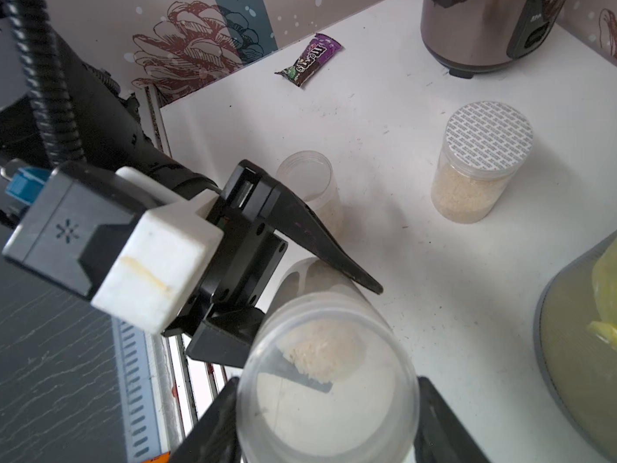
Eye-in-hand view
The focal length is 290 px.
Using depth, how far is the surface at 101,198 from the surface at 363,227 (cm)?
35.3 centimetres
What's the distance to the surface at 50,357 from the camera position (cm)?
43.3 centimetres
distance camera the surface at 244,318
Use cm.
18.5 centimetres
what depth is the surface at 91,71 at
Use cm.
14.8 centimetres
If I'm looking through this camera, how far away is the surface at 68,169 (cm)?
8.5 centimetres
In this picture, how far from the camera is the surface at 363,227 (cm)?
41.1 centimetres
